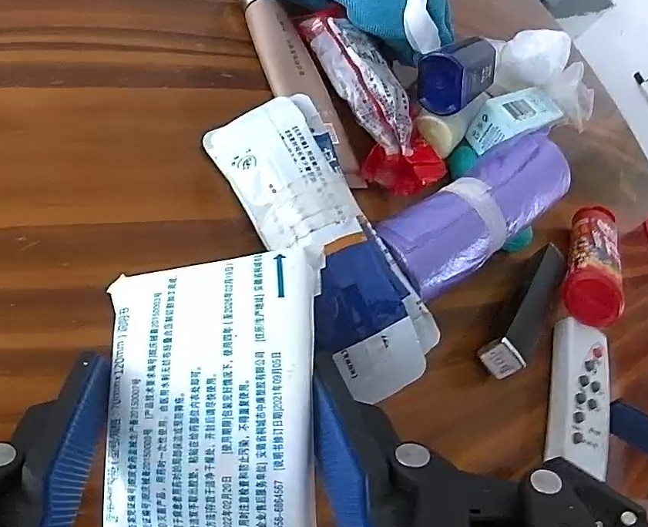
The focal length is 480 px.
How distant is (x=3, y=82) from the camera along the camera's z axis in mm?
139

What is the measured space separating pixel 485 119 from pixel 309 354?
0.16m

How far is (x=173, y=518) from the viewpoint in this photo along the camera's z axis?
0.305ft

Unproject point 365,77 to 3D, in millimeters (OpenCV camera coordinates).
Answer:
(21, -79, 193)

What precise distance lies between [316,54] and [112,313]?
0.15 m

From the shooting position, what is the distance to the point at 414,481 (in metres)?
0.07

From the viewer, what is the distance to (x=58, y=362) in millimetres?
113

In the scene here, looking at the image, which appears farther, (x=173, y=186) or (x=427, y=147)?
(x=427, y=147)

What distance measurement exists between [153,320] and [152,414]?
2.4cm

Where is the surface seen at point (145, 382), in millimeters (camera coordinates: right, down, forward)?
(-42, 29, 105)

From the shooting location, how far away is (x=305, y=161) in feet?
0.49

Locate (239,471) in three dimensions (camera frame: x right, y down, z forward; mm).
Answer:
(-17, 46, 97)

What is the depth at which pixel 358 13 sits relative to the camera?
192 mm

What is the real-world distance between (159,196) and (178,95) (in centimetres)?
5.1

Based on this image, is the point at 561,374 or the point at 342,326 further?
the point at 561,374

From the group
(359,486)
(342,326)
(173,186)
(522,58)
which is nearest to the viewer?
(359,486)

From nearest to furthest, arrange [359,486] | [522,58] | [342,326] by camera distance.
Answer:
[359,486] → [342,326] → [522,58]

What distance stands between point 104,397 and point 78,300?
0.124ft

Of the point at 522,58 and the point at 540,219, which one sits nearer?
the point at 522,58

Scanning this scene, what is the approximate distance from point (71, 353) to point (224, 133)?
89 millimetres

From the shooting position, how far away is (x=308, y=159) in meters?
0.15

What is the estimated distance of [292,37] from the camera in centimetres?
20.2

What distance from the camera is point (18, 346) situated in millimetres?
109
